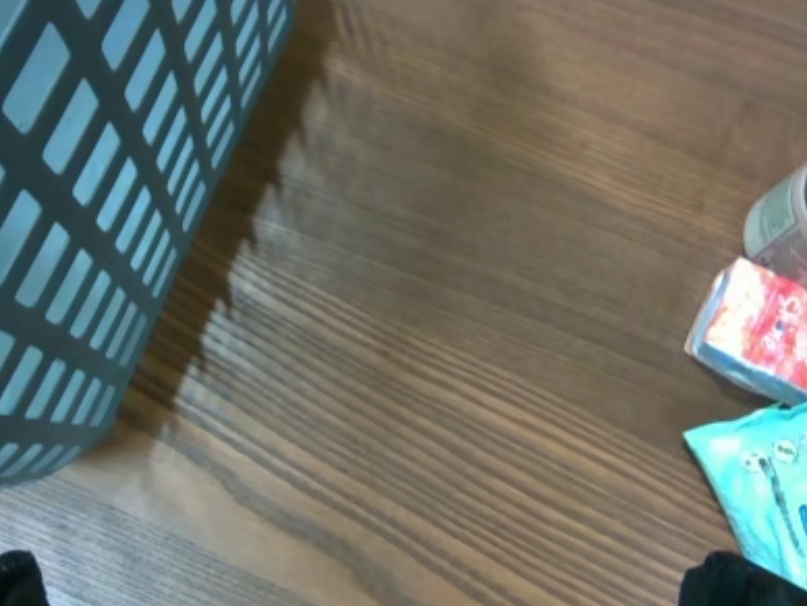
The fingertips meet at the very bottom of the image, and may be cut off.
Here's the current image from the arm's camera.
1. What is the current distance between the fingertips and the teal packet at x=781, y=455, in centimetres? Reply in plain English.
30.9 centimetres.
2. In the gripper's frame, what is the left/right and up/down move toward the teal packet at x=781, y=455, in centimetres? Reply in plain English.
Go 20.1 centimetres to the right and 11.9 centimetres down.
